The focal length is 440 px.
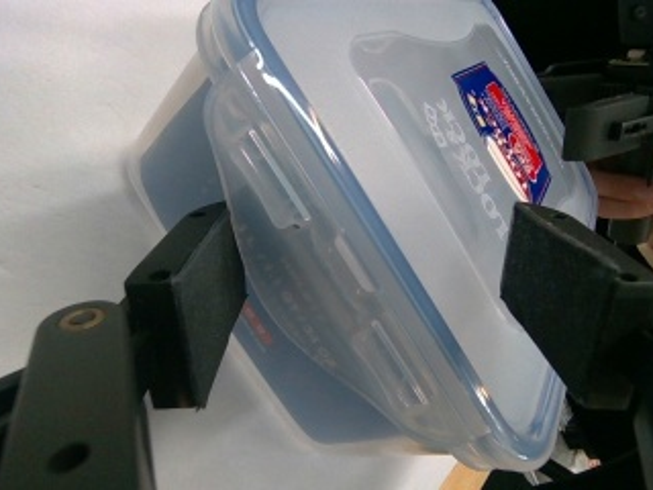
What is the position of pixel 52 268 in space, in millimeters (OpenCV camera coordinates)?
(-66, 6, 109)

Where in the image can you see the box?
(392, 235)

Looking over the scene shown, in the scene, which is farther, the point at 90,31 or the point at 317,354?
the point at 90,31

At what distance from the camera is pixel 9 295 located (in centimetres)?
10.1

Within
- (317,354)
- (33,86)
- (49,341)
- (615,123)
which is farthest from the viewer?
(615,123)

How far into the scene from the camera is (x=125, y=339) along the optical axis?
2.53 inches

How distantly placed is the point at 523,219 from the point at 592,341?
3.1 cm

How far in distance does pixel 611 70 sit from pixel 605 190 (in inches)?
2.56

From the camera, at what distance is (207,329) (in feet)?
0.263

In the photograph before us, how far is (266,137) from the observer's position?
80 millimetres

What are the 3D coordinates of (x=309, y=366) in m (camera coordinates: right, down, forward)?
(-0.004, 0.029, 0.106)

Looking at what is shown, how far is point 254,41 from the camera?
0.077 meters

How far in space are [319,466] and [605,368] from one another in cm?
9.8

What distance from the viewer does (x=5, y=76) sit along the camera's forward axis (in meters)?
0.119

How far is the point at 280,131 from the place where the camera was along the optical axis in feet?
0.257

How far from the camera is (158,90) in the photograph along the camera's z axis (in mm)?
150

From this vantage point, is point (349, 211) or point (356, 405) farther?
point (356, 405)
